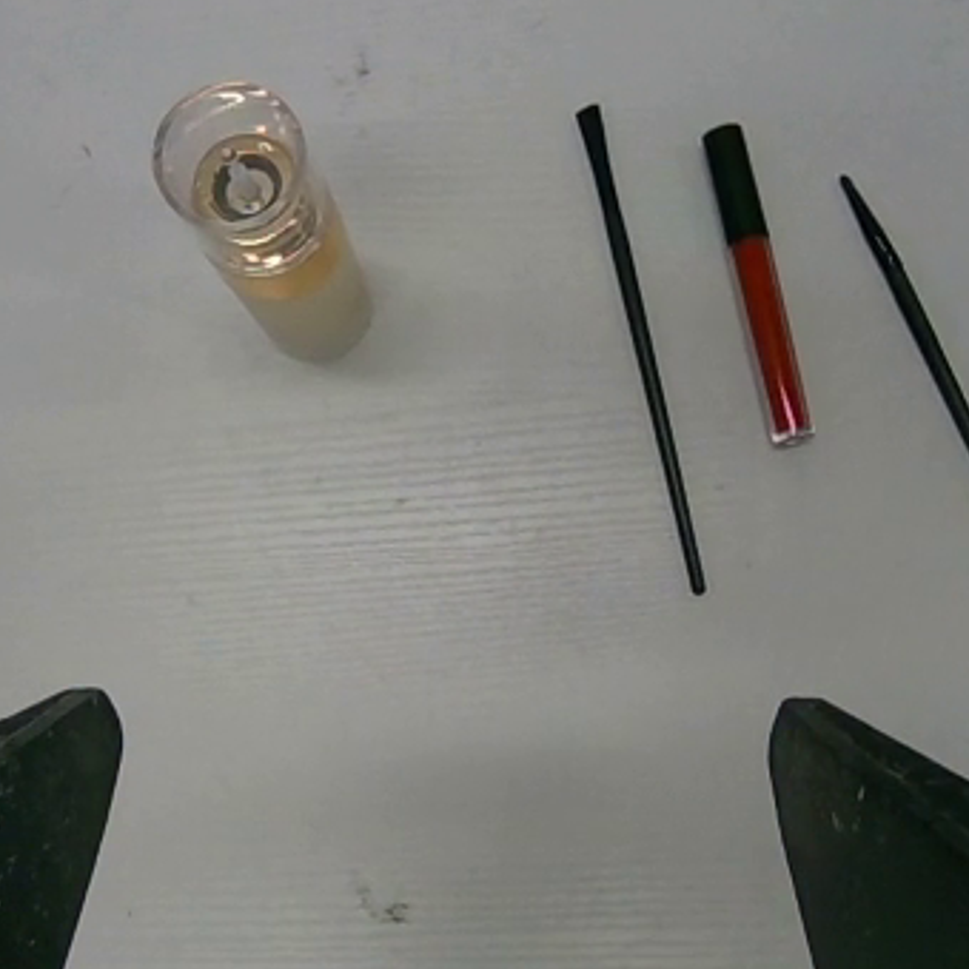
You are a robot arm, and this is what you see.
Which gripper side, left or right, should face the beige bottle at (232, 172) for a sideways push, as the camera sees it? left
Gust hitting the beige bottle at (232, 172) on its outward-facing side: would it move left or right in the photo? right
